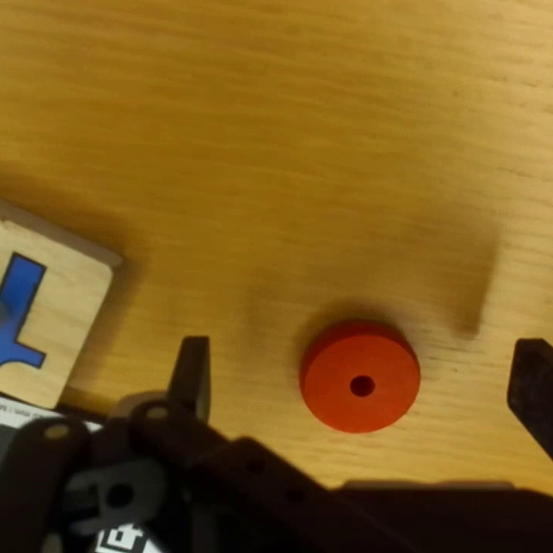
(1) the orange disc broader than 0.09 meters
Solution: no
